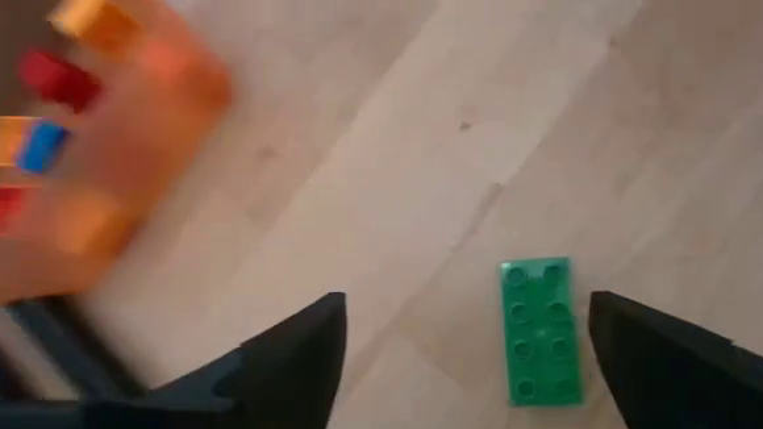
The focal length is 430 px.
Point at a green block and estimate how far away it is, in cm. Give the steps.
Location: (540, 330)
Edge pixels: (535, 258), (547, 407)
Size in the image = sqrt((547 - 535)**2 + (407 - 258)**2) = 149 px
Real size ~ 6.5 cm
Depth = focal length * real size / size in the image = 430 * 6.5 / 149 = 18.8 cm
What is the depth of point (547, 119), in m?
0.22
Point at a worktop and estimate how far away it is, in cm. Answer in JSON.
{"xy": [659, 132], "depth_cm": 20.7}
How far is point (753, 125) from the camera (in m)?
0.20
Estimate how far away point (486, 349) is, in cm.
20.8
